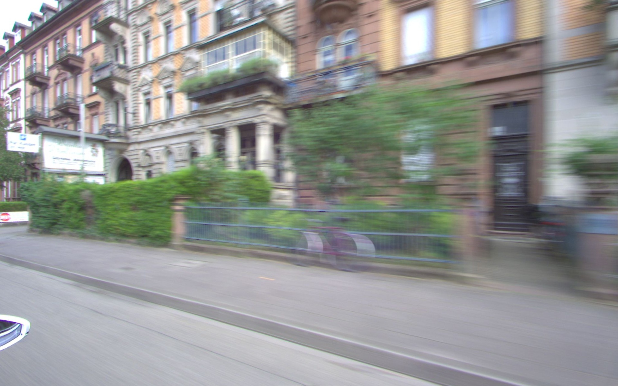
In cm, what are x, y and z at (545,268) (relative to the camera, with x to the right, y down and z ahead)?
(437, 124, 584)

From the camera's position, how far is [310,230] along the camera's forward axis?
6.70m

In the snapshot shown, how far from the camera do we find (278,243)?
8705 millimetres

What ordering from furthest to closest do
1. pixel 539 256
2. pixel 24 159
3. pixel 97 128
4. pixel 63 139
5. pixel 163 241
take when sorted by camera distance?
pixel 24 159, pixel 97 128, pixel 63 139, pixel 163 241, pixel 539 256

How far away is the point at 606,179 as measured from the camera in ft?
13.6

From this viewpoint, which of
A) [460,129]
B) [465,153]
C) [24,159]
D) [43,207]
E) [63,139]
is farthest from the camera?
[24,159]

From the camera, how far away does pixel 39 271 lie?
7.20 meters

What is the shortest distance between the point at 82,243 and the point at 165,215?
3.75m

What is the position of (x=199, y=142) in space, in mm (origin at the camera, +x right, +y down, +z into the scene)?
(-6123, -3030, 17581)

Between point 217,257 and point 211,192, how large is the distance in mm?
2036

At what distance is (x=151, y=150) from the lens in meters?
20.0

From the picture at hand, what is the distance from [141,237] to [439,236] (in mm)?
8752

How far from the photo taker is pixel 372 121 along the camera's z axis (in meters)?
6.12

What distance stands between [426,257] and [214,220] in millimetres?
5726

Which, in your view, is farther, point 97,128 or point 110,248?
point 97,128

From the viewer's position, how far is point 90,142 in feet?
53.2

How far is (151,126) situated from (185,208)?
13.4 meters

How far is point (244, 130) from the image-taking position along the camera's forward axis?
15.5 m

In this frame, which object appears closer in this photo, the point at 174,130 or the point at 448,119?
the point at 448,119

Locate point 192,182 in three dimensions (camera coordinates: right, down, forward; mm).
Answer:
(-3309, -443, 8941)

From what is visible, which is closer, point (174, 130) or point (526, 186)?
point (526, 186)

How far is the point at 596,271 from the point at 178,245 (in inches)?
343

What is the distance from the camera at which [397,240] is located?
28.9ft
